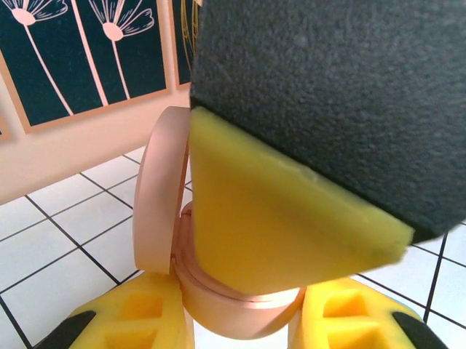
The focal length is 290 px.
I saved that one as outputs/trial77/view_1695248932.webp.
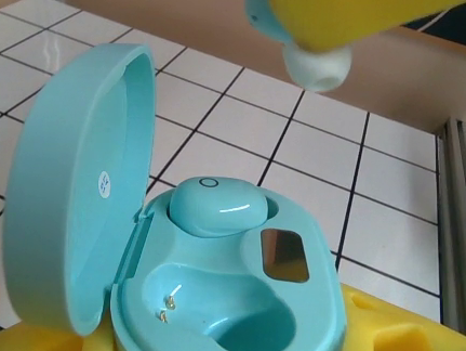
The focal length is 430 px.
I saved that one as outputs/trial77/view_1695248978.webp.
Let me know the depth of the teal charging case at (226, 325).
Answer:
7.5 cm.
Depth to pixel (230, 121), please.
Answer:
55.4 cm.
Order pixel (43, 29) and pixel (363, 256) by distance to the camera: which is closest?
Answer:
Pixel (363, 256).
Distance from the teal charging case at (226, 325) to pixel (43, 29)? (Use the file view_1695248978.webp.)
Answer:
68.1 cm.
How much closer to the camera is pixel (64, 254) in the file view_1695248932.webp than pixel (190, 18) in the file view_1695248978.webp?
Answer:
32.4 cm.
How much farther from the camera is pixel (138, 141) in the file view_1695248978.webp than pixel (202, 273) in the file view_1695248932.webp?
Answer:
2.8 cm.
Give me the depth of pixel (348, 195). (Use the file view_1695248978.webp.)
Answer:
49.6 cm.
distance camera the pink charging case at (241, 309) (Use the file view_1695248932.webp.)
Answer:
6.7 cm.
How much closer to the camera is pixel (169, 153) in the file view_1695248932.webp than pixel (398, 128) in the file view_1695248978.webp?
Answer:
56.0 cm.
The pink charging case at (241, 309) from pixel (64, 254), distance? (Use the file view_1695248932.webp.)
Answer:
40.5 cm.
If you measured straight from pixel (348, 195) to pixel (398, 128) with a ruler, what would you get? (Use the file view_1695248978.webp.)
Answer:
18.9 cm.
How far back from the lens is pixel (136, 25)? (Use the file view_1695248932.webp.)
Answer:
59.0 cm.
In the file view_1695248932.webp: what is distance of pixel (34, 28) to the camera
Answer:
45.6 cm.
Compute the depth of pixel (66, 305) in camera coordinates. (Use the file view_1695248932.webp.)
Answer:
32.7 cm.
